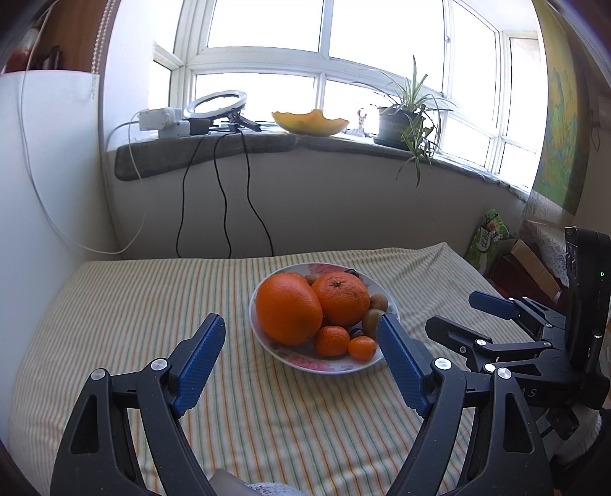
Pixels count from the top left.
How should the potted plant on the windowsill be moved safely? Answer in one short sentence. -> Hold it by the pot and keep it upright so the leaves and soil aren't disturbed.
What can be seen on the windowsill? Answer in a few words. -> A ring light, yellow bowl, potted plant and cables
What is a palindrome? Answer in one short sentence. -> A palindrome is a word or phrase that reads the same forwards and backwards.
Estimate, in the real 3D scene, the distance from the yellow bowl at pixel 309,122 to point 306,94. Roughly is fine. Spell it out. -> Eighty-five centimetres.
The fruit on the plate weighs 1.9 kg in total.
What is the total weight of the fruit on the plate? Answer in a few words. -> 1.9 kg
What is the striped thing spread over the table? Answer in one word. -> Tablecloth
